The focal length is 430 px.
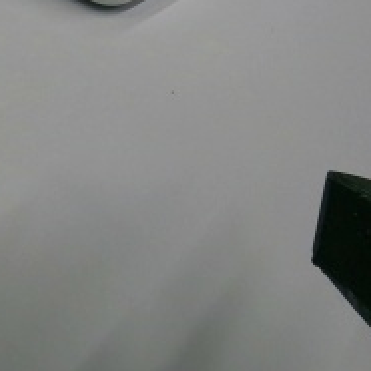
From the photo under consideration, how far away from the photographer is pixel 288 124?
242 mm

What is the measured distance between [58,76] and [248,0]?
16.2 centimetres

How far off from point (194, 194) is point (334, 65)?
145 mm

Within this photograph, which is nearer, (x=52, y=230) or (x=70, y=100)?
(x=52, y=230)

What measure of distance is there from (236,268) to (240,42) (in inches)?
6.41

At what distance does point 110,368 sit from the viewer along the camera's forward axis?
0.15 metres

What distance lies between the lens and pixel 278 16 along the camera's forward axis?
1.023ft

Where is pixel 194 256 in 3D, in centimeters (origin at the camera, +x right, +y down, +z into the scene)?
(0.3, 2.9, 18.1)

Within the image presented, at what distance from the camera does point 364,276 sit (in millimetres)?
90

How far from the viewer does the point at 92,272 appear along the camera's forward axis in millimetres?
168

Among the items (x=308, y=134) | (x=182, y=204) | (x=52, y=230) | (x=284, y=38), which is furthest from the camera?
(x=284, y=38)

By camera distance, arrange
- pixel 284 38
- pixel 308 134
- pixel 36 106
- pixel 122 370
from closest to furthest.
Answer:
pixel 122 370 < pixel 36 106 < pixel 308 134 < pixel 284 38

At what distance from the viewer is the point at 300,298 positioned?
0.586ft

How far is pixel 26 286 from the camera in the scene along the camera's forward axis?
0.16 m

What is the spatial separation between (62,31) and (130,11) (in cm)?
5.2

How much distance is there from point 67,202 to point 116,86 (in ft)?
0.27

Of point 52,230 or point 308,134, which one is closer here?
point 52,230

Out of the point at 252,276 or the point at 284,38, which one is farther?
the point at 284,38

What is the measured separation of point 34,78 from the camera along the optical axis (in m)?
0.23

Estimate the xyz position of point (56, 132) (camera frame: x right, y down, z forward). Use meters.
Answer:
(-0.065, -0.026, 0.209)

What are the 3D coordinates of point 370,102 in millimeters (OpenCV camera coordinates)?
(102, -47, 265)

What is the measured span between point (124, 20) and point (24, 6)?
0.227 ft

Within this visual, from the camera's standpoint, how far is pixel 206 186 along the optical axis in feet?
0.67
